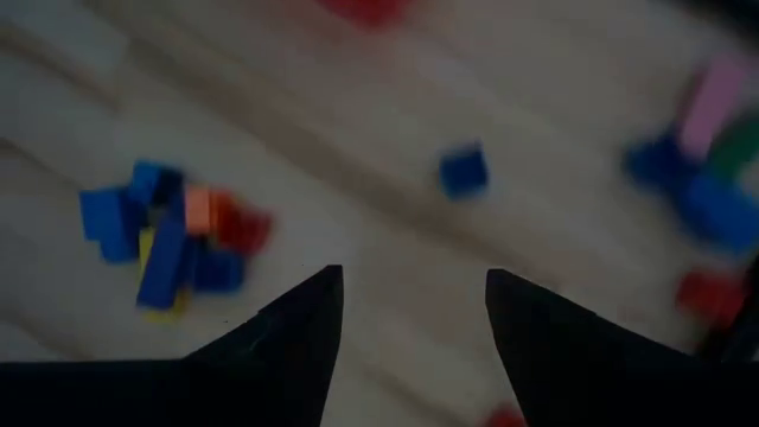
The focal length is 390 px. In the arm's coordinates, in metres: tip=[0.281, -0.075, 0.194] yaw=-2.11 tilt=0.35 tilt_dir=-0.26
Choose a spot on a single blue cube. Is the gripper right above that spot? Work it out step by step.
Single blue cube: at (463, 169)
Going straight down, the gripper lands at: (420, 232)
Gap right in the image ≈ 0.032 m
Gap up in the image ≈ 0.050 m
Image right, in the arm's axes = (cos(yaw), sin(yaw)) = (cos(-2.11), sin(-2.11)) = (-0.513, -0.858)
Image up, in the arm's axes = (-sin(yaw), cos(yaw)) = (0.858, -0.513)
Move = gap right × image right + gap up × image up = 0.032 × (-0.513, -0.858) + 0.050 × (0.858, -0.513) = (0.026, -0.053) m
New position = tip + move = (0.281, -0.075) + (0.026, -0.053) = (0.307, -0.128) m
Distance to move = √(0.026² + (-0.053)²) = 0.059 m
Lined up (within 0.02 m)? 0.059 ≥ 0.02, so no
